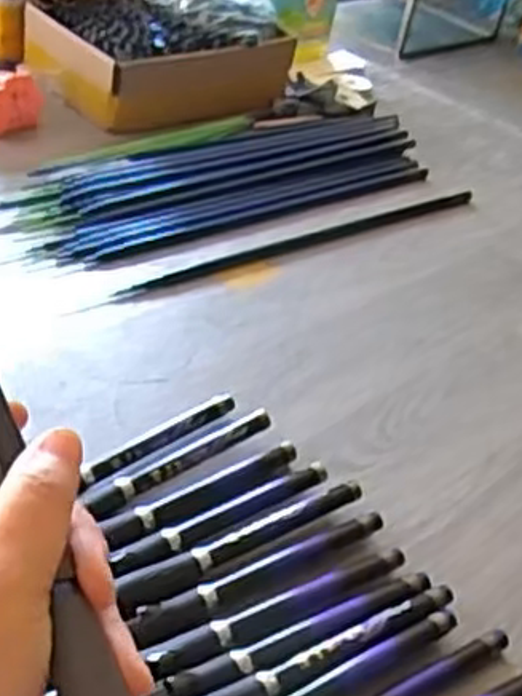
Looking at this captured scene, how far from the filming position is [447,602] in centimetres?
80.1

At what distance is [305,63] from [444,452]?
3.196 feet

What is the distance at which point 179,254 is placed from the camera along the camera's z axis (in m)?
1.23

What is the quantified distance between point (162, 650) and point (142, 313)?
464mm

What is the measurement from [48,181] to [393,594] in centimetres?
74.9

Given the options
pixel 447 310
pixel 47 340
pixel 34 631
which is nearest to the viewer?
pixel 34 631

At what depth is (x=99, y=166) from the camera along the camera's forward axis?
1.35 m

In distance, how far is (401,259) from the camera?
1.31 m

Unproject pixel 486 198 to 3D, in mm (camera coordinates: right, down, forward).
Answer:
(319, -212, 1500)

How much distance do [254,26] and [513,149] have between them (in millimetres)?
464

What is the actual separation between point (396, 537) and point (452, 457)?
138 millimetres

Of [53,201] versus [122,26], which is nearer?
[53,201]

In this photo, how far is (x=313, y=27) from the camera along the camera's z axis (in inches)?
69.68

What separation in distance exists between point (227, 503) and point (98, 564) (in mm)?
590

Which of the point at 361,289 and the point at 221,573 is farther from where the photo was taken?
the point at 361,289

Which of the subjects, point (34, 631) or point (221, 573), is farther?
point (221, 573)

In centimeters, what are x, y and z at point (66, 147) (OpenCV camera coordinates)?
(-27.1, -27.8, 141.0)

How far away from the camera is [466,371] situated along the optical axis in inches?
44.14

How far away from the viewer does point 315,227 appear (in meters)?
1.39

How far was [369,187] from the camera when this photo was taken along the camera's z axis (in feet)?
4.86

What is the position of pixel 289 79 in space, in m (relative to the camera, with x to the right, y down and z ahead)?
(0.045, -0.440, 1.704)

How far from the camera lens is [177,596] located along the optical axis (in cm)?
77.6

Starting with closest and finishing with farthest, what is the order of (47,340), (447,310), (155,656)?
(155,656) < (47,340) < (447,310)
